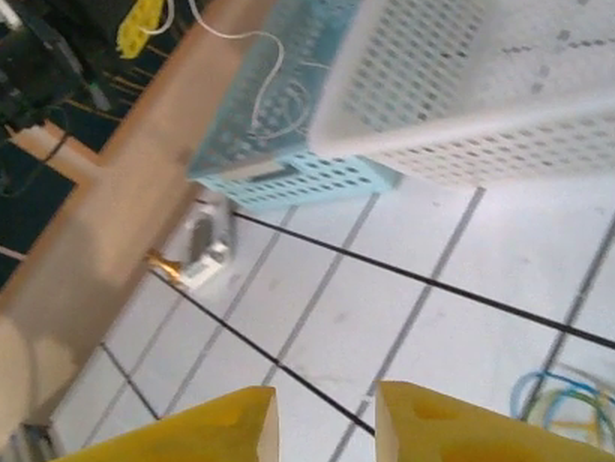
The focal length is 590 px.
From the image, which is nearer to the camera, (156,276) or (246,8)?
(156,276)

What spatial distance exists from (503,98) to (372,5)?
119 mm

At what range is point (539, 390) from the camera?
304 millimetres

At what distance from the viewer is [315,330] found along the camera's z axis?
0.449m

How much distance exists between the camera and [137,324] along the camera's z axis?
661 millimetres

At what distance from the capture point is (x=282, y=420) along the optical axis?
42.4cm

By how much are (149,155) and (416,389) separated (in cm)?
72.5

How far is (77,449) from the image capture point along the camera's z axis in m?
0.610

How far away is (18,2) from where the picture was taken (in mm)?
387

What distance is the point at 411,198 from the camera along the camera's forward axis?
0.450 m

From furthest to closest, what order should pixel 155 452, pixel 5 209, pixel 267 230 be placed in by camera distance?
pixel 5 209, pixel 267 230, pixel 155 452

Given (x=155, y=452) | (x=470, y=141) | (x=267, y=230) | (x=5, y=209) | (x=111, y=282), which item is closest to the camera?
(x=155, y=452)

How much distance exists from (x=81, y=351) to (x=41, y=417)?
9.3 cm

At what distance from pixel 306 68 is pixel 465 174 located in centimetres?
35.2

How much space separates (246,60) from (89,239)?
1.010 ft

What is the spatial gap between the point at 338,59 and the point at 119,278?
0.481 m

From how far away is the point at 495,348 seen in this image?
1.099 feet

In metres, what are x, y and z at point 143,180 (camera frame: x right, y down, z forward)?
(-0.213, -0.066, 0.768)

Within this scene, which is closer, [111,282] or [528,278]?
[528,278]

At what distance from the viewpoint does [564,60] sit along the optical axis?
407 millimetres

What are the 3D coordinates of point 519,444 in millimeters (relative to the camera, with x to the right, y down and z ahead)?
(25, 25, 71)

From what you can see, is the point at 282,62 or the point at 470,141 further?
the point at 282,62

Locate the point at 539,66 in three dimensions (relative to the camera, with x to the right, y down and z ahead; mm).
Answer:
(169, -120, 423)
